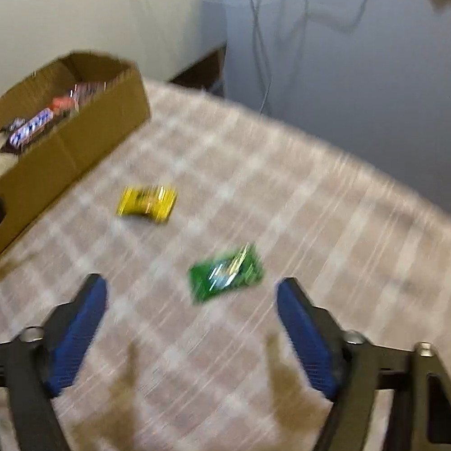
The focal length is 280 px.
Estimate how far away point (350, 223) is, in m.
0.182
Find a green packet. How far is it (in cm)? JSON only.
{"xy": [226, 273], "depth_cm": 17.4}
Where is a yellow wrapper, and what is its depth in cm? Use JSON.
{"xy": [148, 202], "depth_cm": 20.9}
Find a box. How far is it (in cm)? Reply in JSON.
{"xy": [80, 147], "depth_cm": 23.1}
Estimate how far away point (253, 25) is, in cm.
56.6
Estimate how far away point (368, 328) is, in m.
0.138
